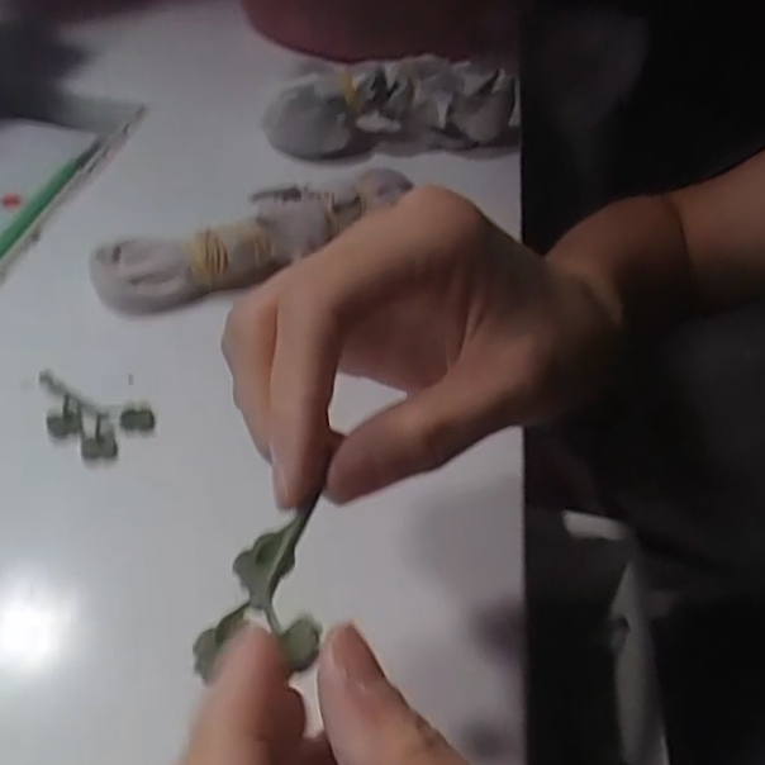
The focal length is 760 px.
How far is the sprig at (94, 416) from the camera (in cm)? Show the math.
Edges: (39, 382), (155, 423)
Real size ≈ 5.1 cm
Size in the image = √((155 - 39)² + (423 - 382)²) = 123 px
Distance = focal length · real size / size in the image = 760 · 5.1 / 123 = 31.5 cm
